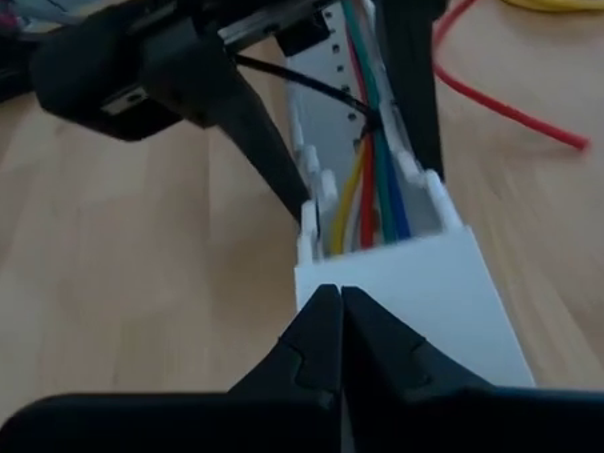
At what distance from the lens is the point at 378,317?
0.08m

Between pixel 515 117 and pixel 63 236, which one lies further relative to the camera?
pixel 63 236

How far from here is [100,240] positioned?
7.62 inches

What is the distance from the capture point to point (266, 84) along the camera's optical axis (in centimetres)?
23.6

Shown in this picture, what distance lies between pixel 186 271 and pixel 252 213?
0.04 metres

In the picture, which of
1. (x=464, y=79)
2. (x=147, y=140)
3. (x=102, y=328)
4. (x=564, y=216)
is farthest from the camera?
(x=147, y=140)

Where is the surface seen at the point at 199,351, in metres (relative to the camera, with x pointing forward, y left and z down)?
(0.149, 0.036, 0.043)

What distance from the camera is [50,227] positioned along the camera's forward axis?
20.8cm

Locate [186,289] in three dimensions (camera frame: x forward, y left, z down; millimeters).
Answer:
(166, 45, 24)

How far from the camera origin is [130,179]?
0.698ft

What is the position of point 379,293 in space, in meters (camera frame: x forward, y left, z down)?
(0.105, -0.019, 0.016)

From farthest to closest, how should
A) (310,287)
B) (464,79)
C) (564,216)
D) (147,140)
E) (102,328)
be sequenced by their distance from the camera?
(147,140)
(464,79)
(102,328)
(564,216)
(310,287)

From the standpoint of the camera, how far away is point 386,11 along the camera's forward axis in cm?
13.4

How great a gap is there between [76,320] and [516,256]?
16.6 centimetres

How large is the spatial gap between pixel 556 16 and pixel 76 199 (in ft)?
0.80

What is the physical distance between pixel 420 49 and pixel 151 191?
0.13 metres

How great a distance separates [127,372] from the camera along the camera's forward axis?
0.15 meters

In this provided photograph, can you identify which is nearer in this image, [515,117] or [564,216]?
[564,216]

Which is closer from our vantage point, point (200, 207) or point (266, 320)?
point (266, 320)

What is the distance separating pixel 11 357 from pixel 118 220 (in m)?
0.07

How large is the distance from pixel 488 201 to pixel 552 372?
6.0 cm

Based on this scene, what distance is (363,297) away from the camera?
3.74 inches

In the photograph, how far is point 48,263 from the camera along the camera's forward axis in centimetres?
19.4
